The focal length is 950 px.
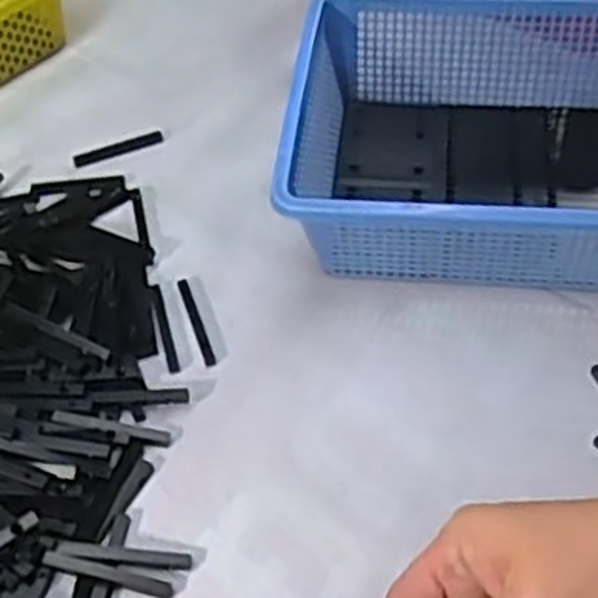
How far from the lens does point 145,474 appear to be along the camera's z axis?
24.06 inches

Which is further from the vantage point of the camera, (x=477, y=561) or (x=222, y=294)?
(x=222, y=294)

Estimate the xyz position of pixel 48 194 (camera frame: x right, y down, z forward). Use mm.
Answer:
(-205, -85, 774)

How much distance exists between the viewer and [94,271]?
70.4cm

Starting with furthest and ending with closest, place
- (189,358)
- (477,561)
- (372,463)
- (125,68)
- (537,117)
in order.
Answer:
(125,68) → (537,117) → (189,358) → (372,463) → (477,561)

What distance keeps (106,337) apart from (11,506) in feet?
0.458

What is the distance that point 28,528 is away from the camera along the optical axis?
0.553 meters

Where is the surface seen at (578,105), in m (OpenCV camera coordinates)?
(0.237, -0.164, 0.799)

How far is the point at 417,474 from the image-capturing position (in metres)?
0.599

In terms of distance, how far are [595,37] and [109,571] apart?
54.7 cm

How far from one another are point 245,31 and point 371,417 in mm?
480

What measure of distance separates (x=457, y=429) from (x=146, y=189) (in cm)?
32.7

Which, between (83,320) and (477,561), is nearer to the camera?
(477,561)

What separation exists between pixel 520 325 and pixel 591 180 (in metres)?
0.158

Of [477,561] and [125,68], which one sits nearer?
[477,561]

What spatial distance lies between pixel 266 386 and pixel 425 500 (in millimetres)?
134

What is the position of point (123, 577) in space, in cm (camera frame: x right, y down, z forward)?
(-10.3, 16.4, 56.3)

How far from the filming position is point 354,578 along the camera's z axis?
0.560m

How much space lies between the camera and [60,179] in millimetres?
786

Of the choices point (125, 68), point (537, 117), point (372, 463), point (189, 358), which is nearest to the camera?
point (372, 463)

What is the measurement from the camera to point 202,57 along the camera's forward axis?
89.9cm

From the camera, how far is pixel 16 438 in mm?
592

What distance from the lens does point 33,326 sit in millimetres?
654
